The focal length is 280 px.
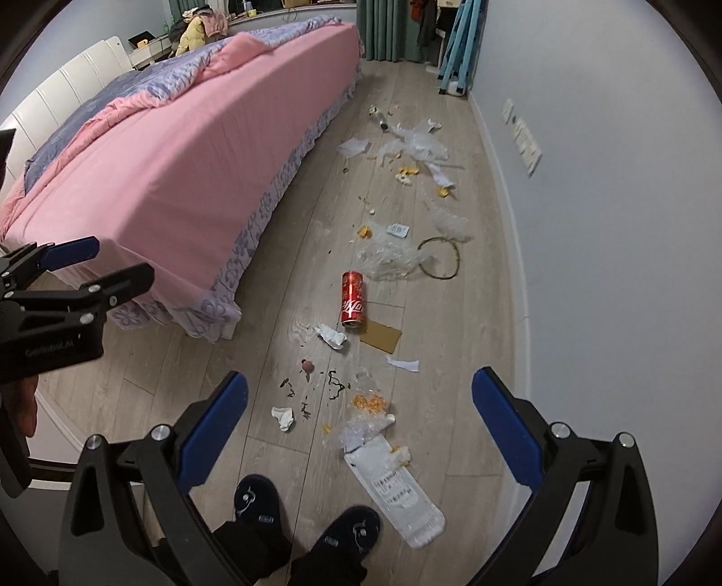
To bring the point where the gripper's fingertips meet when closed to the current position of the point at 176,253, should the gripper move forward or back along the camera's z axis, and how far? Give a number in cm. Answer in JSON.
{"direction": "forward", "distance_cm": 27.6}

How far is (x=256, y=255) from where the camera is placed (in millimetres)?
718

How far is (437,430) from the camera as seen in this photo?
51.3 centimetres

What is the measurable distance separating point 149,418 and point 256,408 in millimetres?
340

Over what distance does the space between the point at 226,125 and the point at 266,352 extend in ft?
1.705

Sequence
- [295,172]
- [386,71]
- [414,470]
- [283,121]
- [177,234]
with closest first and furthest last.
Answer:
[177,234], [414,470], [283,121], [295,172], [386,71]

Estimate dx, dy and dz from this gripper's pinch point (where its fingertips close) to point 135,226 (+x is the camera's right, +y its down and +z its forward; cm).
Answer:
(-33.7, -14.2, 16.5)

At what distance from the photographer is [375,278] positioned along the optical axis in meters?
0.681

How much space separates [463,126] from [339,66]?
680 millimetres

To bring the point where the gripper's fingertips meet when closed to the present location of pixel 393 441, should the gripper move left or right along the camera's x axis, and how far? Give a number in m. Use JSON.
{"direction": "right", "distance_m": 0.068}

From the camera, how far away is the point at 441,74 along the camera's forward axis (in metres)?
1.462

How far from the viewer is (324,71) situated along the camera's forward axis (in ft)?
2.734

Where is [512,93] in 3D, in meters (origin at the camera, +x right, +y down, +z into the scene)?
(0.588, -0.780, 0.702)

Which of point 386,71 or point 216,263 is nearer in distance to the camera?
point 216,263

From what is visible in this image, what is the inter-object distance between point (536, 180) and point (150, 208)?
2.969 feet

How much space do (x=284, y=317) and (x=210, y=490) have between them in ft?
1.561

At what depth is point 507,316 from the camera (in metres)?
0.634

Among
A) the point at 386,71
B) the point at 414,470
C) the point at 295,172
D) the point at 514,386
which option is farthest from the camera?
the point at 386,71

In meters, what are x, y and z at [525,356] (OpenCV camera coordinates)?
(0.413, 0.149, 0.575)

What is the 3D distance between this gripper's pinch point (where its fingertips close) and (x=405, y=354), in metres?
0.484

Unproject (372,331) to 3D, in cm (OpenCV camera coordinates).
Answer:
(2.9, 7.9, 61.9)

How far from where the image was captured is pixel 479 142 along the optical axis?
1012 mm

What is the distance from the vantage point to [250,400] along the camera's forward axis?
543 mm

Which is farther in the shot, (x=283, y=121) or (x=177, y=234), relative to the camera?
(x=283, y=121)

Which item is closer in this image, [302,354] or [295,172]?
[302,354]

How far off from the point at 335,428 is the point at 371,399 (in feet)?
0.325

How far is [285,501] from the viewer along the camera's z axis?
442 millimetres
